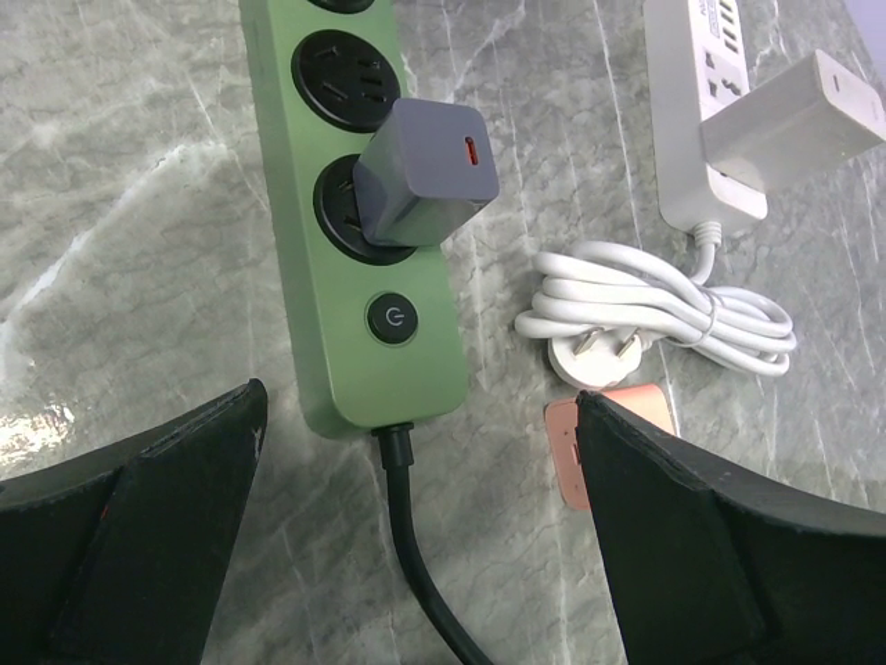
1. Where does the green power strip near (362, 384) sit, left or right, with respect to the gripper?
Left, I think.
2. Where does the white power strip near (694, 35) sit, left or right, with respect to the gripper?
Right, I think.
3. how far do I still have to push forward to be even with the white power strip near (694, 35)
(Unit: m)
About 0.236 metres.
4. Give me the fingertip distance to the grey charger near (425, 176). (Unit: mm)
59 millimetres in a straight line.
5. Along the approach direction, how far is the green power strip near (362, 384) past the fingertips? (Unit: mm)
5 millimetres.
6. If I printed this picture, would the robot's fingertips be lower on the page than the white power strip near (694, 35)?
Yes.
